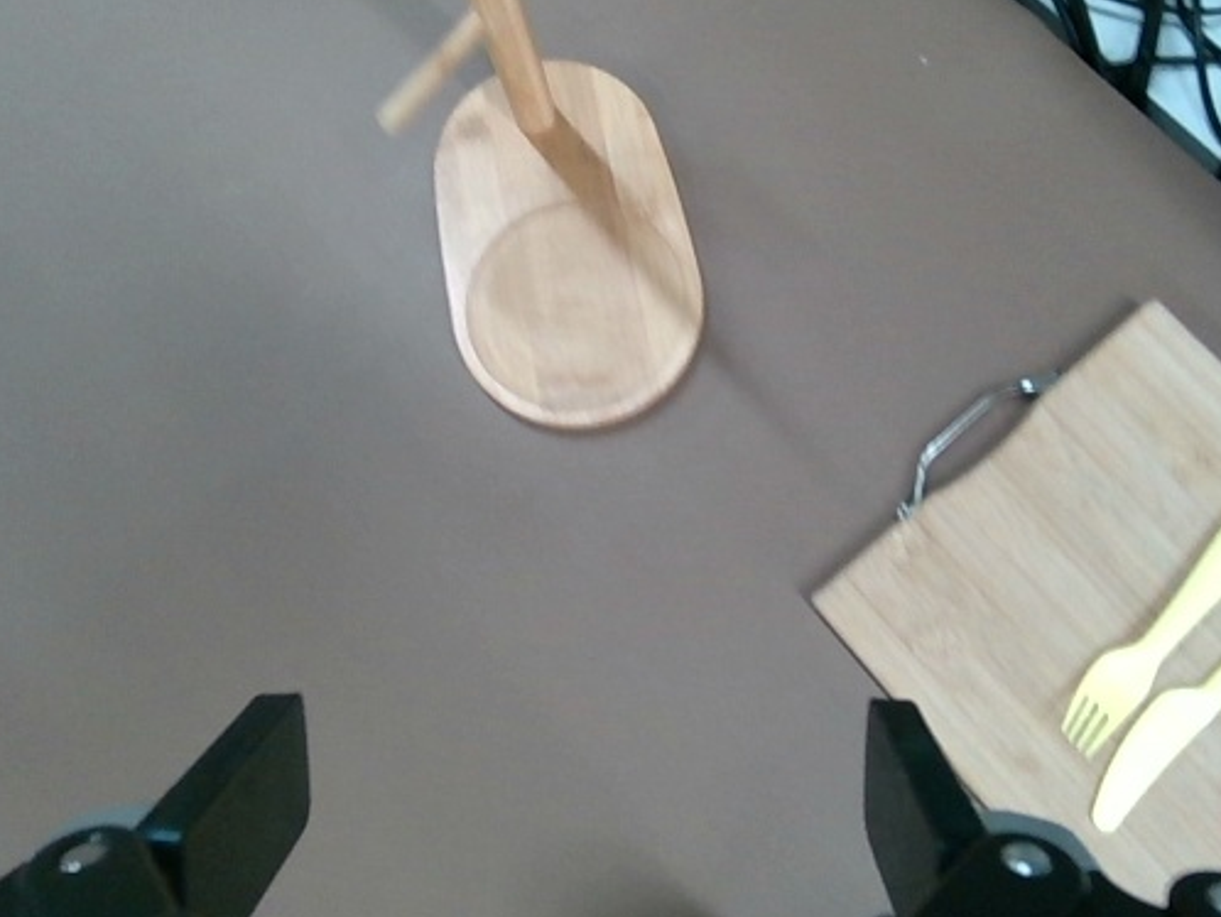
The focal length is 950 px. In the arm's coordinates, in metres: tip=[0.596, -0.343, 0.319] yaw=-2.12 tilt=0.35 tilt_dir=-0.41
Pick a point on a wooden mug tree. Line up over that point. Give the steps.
Wooden mug tree: pixel (574, 283)
Going straight down, the gripper lands at: (661, 680)
Offset right in the image ≈ -0.043 m
Offset up in the image ≈ 0.210 m
Image right, in the arm's axes = (cos(yaw), sin(yaw)) = (cos(-2.12), sin(-2.12)) = (-0.522, -0.853)
Image up, in the arm's axes = (-sin(yaw), cos(yaw)) = (0.853, -0.522)
Move = offset right × image right + offset up × image up = -0.043 × (-0.522, -0.853) + 0.210 × (0.853, -0.522) = (0.202, -0.073) m
Goal = tip + move = (0.596, -0.343) + (0.202, -0.073) = (0.798, -0.416) m
Distance to move = √(0.202² + (-0.073)²) = 0.215 m
Lined up to begin with (within 0.02 m)? 0.215 ≥ 0.02, so no
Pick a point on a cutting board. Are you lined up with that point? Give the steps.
Cutting board: pixel (1048, 555)
Going straight down, the gripper lands at: (661, 680)
Offset right in the image ≈ 0.193 m
Offset up in the image ≈ 0.057 m
Image right, in the arm's axes = (cos(yaw), sin(yaw)) = (cos(-2.12), sin(-2.12)) = (-0.522, -0.853)
Image up, in the arm's axes = (-sin(yaw), cos(yaw)) = (0.853, -0.522)
Move = offset right × image right + offset up × image up = 0.193 × (-0.522, -0.853) + 0.057 × (0.853, -0.522) = (-0.052, -0.194) m
Goal = tip + move = (0.596, -0.343) + (-0.052, -0.194) = (0.544, -0.537) m
Distance to move = √((-0.052)² + (-0.194)²) = 0.201 m
Lined up (within 0.02 m)? 0.201 ≥ 0.02, so no
